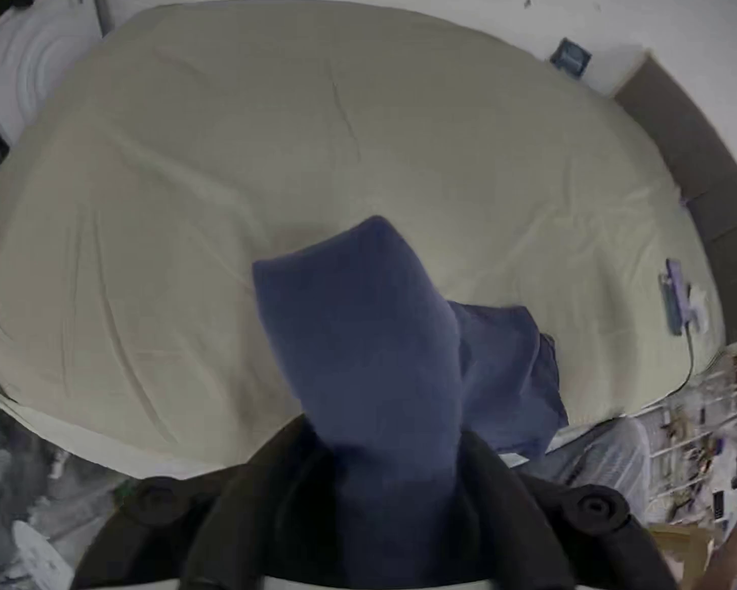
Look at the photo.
- So how far away from us is the point at 282,80 in this picture (cm)?
- 38.3 cm
- Checking: how far is the point at 228,409 from the point at 569,155 (cm)?
- 74.5 cm
- In this image, which is closer: the point at 262,36 or the point at 600,92?
- The point at 262,36
- Need to know if the point at 470,233 is further from the camera than the point at 228,409. Return a boolean.
- True
- Is the point at 569,155 further away from the camera than the point at 360,201? Return a boolean.
- True
- How far is the point at 600,92 to the point at 262,36 (cm)?
- 140.3 cm
